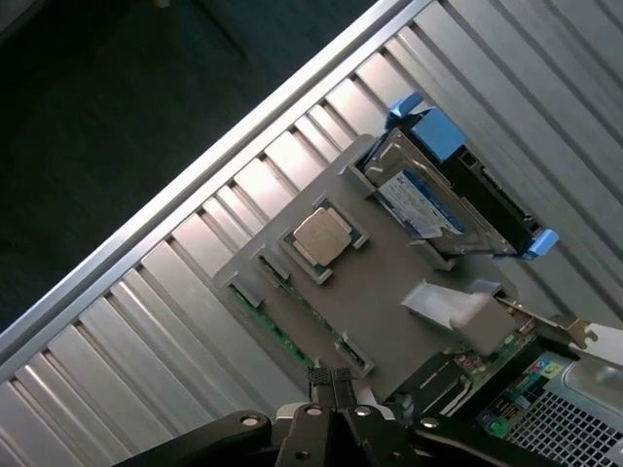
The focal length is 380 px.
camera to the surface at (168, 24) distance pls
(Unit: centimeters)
It's about 125.1 cm away.
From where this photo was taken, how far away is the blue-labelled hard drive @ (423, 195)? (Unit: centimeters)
About 25.8 cm from the camera.
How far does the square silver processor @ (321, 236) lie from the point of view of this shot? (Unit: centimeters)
Close to 34.9 cm.
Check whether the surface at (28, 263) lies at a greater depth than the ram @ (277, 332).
Yes.
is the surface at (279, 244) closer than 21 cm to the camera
No.
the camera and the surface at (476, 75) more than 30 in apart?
No.
